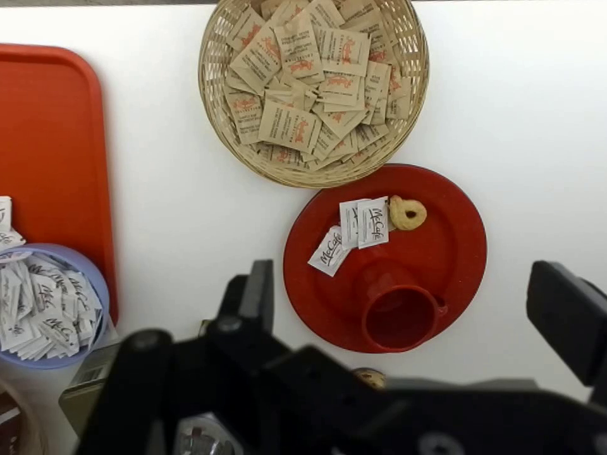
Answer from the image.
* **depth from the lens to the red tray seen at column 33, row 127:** 53.5 cm
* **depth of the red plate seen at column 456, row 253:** 61.6 cm
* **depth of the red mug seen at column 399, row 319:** 61.4 cm
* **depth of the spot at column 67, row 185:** 55.8 cm
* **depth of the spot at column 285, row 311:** 63.5 cm
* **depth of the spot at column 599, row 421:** 7.6 cm
